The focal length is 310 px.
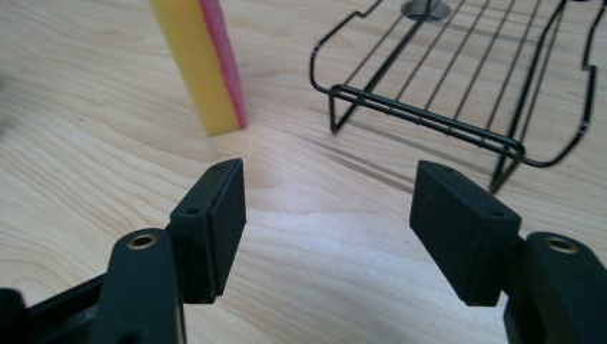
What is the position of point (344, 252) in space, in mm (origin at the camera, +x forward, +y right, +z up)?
(172, 23, -45)

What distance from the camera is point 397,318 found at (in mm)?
151

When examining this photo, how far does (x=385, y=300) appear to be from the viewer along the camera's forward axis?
0.514ft

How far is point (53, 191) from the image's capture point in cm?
21.5

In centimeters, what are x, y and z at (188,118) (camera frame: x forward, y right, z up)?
(24.8, -9.2, 4.3)

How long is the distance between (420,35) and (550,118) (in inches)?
5.32

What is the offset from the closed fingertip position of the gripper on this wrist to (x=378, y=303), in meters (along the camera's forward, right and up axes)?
(0.044, 0.029, -0.060)

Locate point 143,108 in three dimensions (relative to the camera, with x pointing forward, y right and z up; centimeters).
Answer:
(26.1, -13.4, 5.3)

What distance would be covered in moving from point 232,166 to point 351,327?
10.6 cm

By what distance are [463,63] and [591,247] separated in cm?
16.6

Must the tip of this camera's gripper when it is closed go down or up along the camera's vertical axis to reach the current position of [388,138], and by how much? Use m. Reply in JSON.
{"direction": "up", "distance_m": 0.030}

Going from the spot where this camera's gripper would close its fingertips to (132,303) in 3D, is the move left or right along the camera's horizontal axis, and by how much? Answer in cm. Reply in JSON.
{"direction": "left", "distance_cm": 3.6}

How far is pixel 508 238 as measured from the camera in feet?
0.23

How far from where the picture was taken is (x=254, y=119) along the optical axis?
241 millimetres

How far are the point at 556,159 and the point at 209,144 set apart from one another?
231 mm

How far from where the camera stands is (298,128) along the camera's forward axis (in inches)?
9.10

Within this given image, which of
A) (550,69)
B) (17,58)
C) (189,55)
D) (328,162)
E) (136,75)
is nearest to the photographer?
(189,55)

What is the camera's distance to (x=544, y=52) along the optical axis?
0.26 metres

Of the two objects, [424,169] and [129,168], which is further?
[129,168]

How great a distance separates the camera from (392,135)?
22.0 centimetres

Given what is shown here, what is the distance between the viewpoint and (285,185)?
0.662 ft

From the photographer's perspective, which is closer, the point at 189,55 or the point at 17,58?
the point at 189,55

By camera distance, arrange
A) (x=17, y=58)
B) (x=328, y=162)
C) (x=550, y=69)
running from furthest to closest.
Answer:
(x=17, y=58)
(x=550, y=69)
(x=328, y=162)

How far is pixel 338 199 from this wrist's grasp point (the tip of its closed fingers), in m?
0.08

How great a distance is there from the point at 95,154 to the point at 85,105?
0.220ft

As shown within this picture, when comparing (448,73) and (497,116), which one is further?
(448,73)

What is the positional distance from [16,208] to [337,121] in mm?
230
